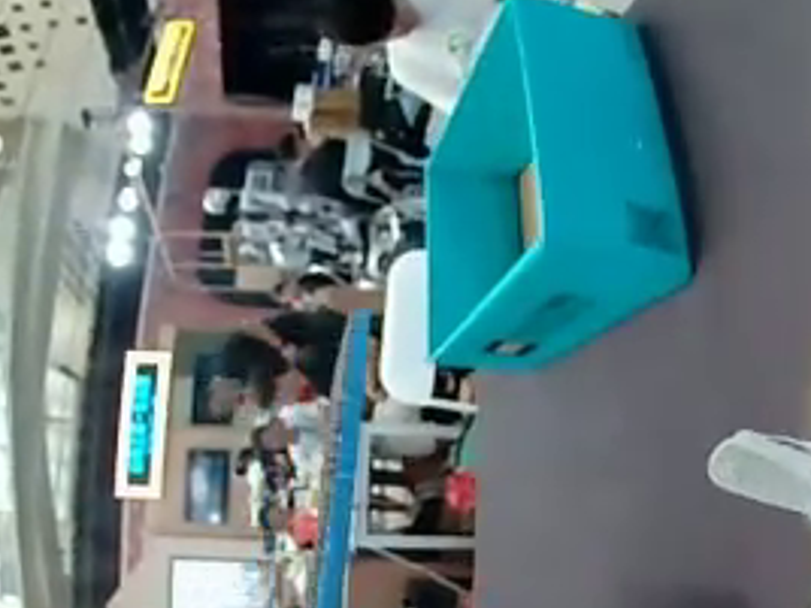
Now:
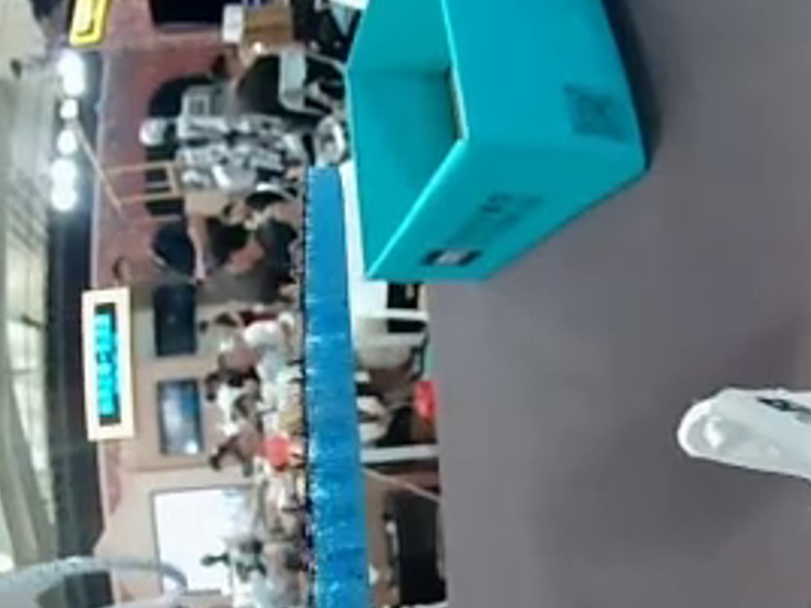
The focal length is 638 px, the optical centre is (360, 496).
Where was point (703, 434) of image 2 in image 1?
[722, 465]
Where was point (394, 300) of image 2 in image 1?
[439, 390]
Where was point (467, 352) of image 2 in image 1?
[516, 436]
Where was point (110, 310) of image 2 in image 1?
[152, 371]
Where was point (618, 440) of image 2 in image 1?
[649, 519]
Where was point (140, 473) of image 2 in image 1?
[162, 536]
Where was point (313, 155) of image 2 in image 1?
[367, 243]
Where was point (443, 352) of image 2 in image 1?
[485, 439]
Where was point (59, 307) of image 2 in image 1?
[100, 361]
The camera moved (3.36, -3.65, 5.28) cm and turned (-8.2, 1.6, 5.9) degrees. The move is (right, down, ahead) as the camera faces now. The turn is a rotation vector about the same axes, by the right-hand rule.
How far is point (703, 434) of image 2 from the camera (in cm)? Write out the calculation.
In image 1: (722, 465)
Lens distortion: too large to triangulate
Depth by eye ~ 15.4 cm
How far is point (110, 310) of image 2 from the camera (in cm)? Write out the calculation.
In image 1: (152, 371)
Lens distortion: too large to triangulate
Depth by eye ~ 638.7 cm
